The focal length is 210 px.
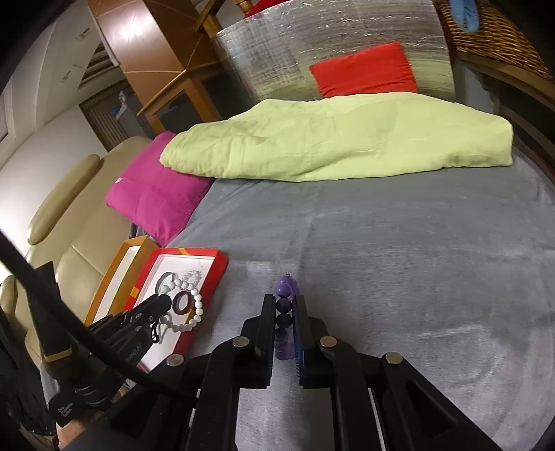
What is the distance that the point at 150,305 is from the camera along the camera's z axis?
18.3cm

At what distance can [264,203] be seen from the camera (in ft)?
1.492

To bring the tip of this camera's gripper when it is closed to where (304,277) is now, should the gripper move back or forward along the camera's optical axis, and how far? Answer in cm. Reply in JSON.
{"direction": "forward", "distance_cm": 16.8}

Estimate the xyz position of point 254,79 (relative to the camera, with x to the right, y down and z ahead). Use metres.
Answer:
(-0.130, -0.786, 0.790)

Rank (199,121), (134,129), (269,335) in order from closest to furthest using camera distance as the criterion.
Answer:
(269,335), (199,121), (134,129)

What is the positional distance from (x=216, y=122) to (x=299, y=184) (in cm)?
36.2

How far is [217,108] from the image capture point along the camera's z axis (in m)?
0.809

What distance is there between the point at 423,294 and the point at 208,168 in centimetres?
51.6

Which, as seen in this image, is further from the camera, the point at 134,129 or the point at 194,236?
the point at 134,129

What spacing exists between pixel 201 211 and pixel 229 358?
53.7 centimetres

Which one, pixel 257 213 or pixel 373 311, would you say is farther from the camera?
pixel 257 213

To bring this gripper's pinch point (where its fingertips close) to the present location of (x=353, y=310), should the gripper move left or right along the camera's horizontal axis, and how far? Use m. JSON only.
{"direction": "right", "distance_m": 0.085}

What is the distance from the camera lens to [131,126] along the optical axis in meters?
2.934

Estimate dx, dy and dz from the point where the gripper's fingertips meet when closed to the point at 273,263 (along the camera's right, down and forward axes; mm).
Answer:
(-13, -7, 210)

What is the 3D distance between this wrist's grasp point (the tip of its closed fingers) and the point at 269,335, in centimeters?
4.7

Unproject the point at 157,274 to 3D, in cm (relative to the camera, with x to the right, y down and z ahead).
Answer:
(-30.3, 7.4, 45.6)

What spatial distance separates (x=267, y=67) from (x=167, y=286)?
97.0 cm

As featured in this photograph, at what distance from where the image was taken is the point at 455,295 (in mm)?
185

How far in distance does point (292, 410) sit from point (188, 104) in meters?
1.114

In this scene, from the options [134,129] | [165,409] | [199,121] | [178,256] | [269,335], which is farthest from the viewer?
[134,129]

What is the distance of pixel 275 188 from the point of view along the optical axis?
474 mm

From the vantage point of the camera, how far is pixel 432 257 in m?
0.229

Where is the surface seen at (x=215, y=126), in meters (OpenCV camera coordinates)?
(-0.196, -0.351, 0.540)

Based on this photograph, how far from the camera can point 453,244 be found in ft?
0.731

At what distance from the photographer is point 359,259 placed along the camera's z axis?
27.7 centimetres

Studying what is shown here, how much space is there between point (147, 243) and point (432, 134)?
2.379 ft

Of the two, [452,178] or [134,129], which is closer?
[452,178]
